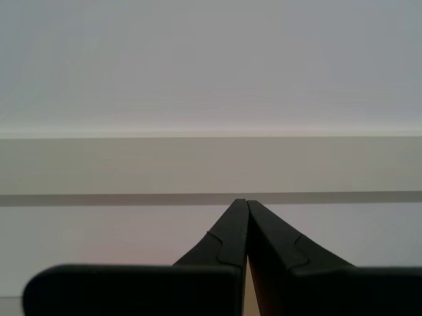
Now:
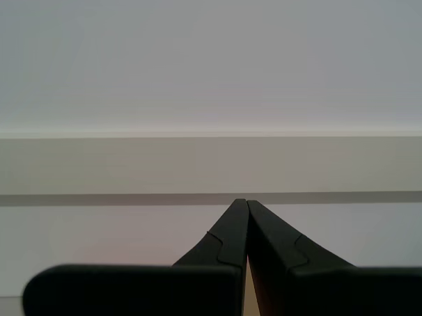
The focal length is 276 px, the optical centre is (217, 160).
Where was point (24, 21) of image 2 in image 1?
out of view
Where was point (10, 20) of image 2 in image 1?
out of view
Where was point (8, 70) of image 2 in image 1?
out of view
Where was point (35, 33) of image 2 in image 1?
out of view
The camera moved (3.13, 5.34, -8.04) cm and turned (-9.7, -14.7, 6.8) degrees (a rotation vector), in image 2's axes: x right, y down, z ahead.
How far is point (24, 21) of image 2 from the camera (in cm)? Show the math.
Same point in image 1: out of view, so can't triangulate
Depth by eye ≈ 20.6 cm
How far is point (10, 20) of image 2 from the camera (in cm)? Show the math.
Same point in image 1: out of view, so can't triangulate
Depth by eye ≈ 20.7 cm
